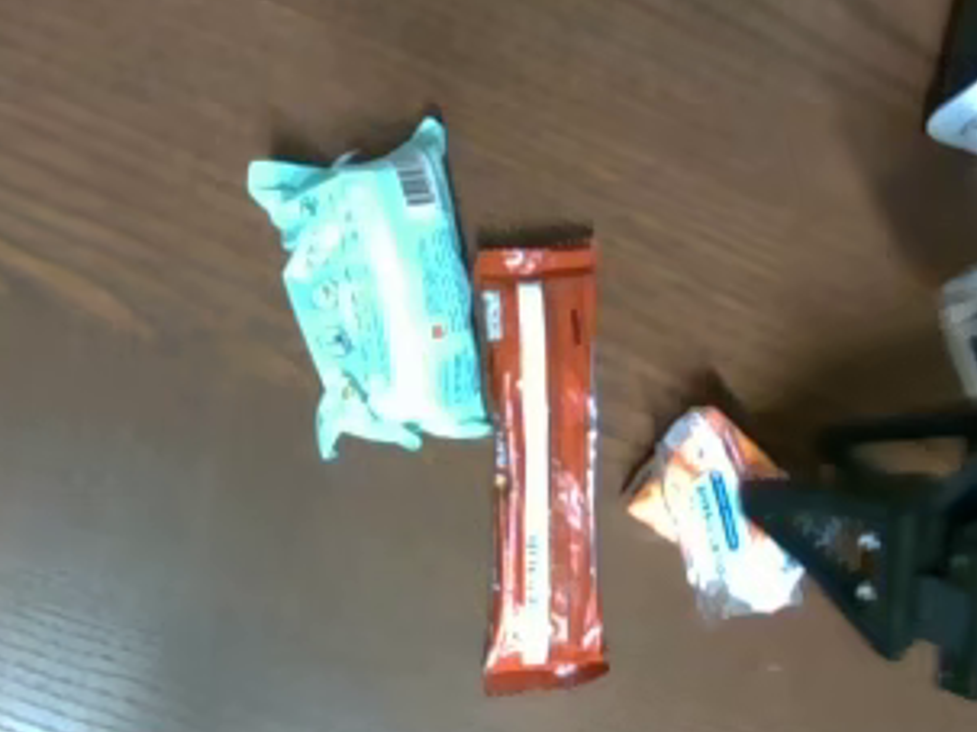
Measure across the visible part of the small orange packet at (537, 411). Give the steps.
Physical span ~ 17.9 cm
Edge pixels: (533, 248), (546, 689)
Apparent span = sqrt((546 - 533)**2 + (689 - 248)**2) = 441 px
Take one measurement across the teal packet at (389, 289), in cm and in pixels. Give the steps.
Physical span ~ 6.7 cm
Edge pixels: (295, 306), (467, 276)
Apparent span = sqrt((467 - 295)**2 + (306 - 276)**2) = 175 px
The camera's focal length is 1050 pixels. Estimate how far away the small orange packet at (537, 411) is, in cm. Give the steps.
Distance = focal length * physical span / apparent span = 1050 * 17.9 / 441 = 42.6 cm
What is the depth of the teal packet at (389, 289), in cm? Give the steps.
Distance = focal length * physical span / apparent span = 1050 * 6.7 / 175 = 40.2 cm
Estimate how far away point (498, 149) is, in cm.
42.8
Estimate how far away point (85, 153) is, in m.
0.41
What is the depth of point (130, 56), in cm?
41.1
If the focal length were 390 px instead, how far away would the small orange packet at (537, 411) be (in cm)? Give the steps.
Distance = focal length * physical span / apparent span = 390 * 17.9 / 441 = 15.8 cm
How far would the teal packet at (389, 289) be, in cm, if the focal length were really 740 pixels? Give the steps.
Distance = focal length * physical span / apparent span = 740 * 6.7 / 175 = 28.3 cm
